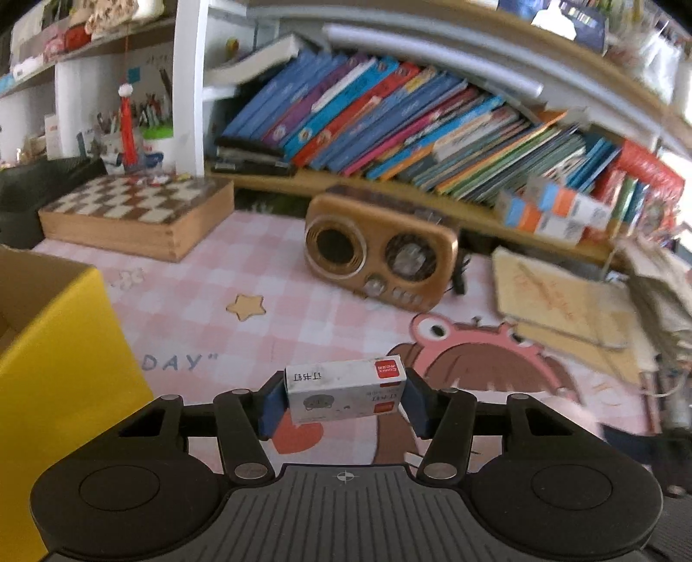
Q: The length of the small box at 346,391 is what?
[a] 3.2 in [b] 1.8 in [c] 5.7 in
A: [b] 1.8 in
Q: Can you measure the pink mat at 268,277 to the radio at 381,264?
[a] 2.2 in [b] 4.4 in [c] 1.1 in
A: [b] 4.4 in
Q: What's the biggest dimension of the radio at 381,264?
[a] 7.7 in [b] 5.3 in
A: [b] 5.3 in
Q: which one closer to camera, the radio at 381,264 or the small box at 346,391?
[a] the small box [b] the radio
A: [a] the small box
